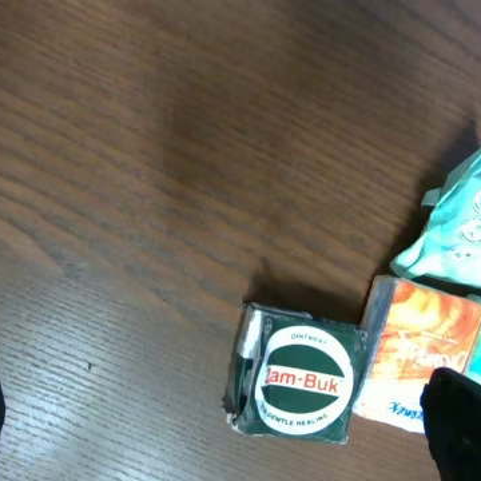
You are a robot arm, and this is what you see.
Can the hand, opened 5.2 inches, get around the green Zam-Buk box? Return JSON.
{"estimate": true}
